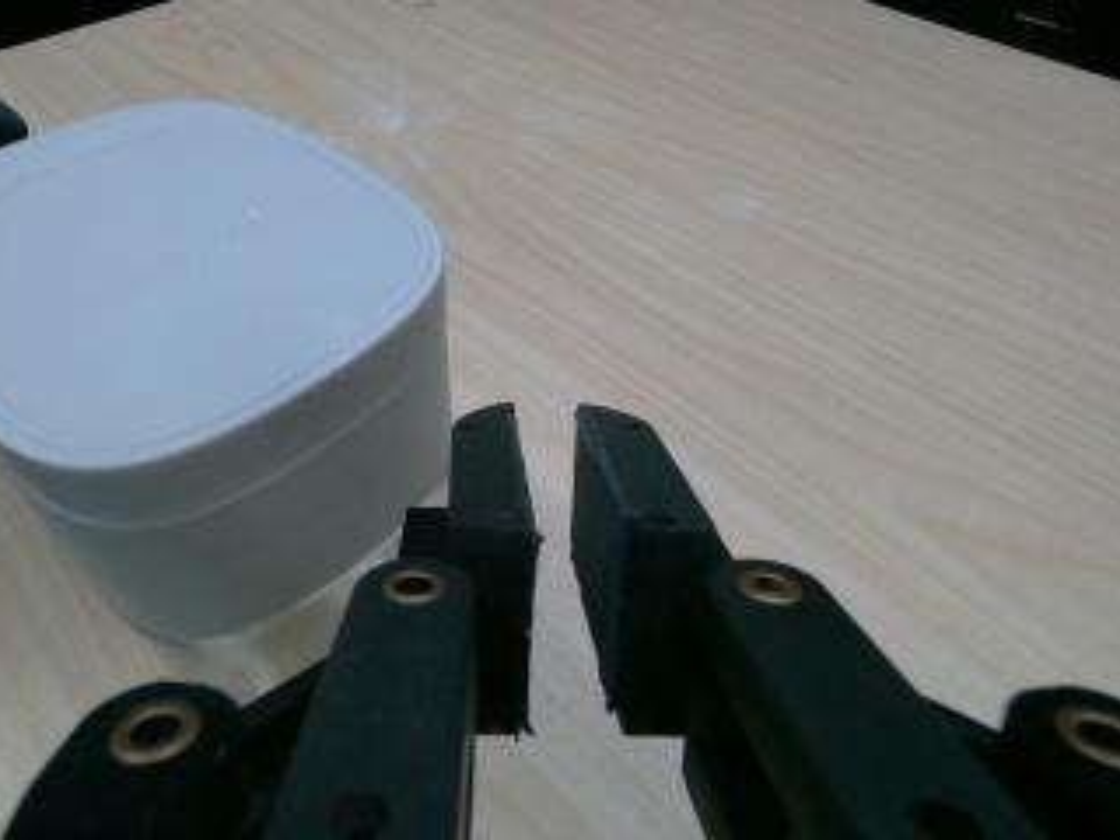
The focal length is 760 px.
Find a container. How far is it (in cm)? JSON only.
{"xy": [162, 271], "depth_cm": 11.6}
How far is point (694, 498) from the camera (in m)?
0.083
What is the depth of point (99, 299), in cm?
11.2
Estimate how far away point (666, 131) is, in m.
0.367
